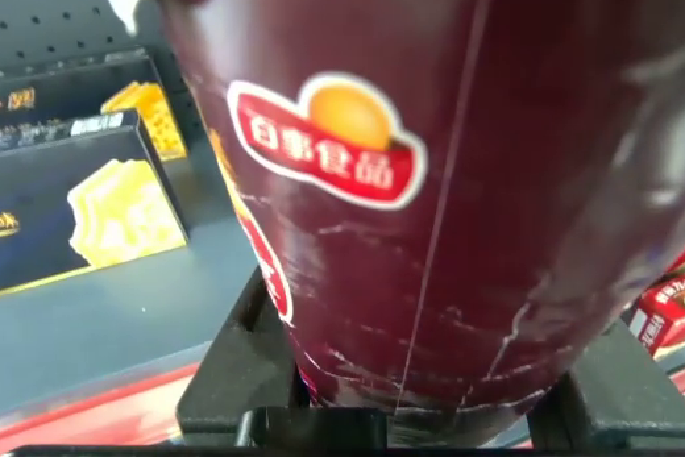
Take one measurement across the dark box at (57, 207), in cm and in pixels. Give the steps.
Physical size ≈ 10.7 cm
Opposite edges: (41, 126), (70, 274)
Size in the image = √((70 − 41)² + (274 − 126)²) = 151 px
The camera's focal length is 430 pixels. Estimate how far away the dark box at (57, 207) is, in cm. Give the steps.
Depth = focal length × physical size / size in the image = 430 × 10.7 / 151 = 30.5 cm
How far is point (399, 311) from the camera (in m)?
0.051
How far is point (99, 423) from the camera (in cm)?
24.5
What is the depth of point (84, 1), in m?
0.364
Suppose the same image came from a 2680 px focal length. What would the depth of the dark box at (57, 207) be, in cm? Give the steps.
Depth = focal length × physical size / size in the image = 2680 × 10.7 / 151 = 189.9 cm
